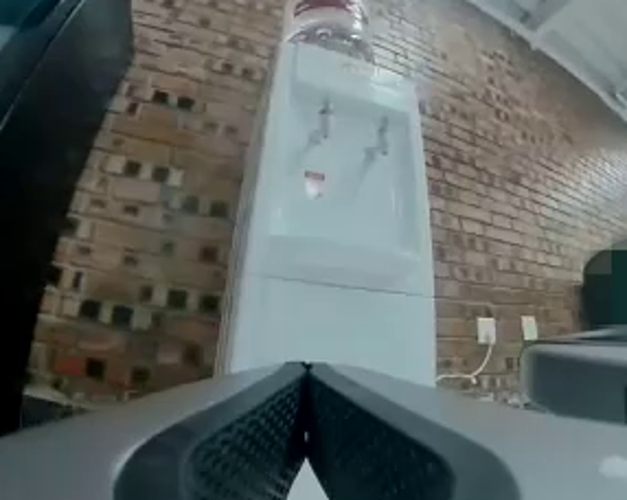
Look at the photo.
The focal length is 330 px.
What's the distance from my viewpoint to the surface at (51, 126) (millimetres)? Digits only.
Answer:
468
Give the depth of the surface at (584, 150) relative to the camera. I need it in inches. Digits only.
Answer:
68.9
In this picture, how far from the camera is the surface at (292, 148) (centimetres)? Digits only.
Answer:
50.5
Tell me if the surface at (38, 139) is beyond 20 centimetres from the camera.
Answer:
yes
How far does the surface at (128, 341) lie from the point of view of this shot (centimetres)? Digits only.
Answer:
66.4
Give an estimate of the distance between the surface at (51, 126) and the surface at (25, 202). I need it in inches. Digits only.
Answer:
5.7
